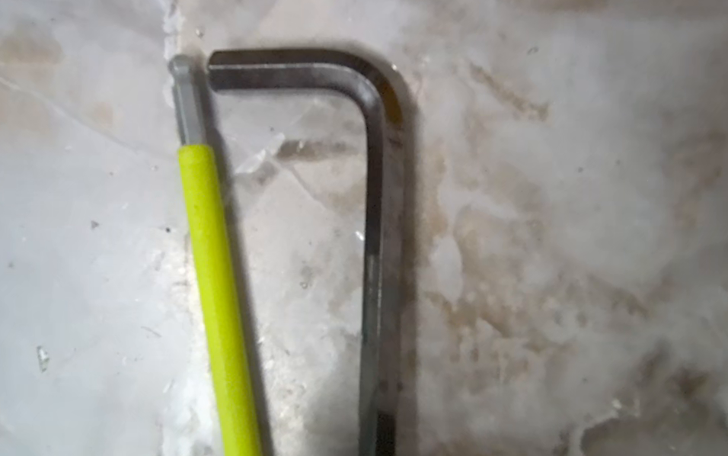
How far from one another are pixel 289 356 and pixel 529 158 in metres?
0.065

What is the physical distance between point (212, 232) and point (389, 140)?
0.137 feet

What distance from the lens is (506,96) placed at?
10.7cm

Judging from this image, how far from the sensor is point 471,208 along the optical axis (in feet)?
0.355

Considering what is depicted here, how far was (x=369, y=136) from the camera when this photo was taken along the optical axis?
106mm

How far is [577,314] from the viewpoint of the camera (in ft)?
0.345

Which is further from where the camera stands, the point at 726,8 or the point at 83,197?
the point at 83,197

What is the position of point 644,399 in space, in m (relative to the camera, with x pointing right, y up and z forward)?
(0.057, -0.033, 0.103)

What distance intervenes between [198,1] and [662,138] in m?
0.103

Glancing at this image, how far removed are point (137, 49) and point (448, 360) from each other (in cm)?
9.6

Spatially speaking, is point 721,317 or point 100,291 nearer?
point 721,317

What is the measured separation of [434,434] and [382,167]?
0.054m

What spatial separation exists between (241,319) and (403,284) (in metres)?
0.037

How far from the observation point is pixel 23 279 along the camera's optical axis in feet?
0.408

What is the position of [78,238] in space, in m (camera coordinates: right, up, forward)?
(-0.067, -0.002, 0.122)

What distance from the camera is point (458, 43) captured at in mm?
109

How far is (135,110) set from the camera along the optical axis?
0.394 feet

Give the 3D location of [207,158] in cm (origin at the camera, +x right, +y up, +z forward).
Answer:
(-3.4, 1.4, 11.2)

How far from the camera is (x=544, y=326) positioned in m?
0.106

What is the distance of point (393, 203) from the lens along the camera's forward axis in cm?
10.8
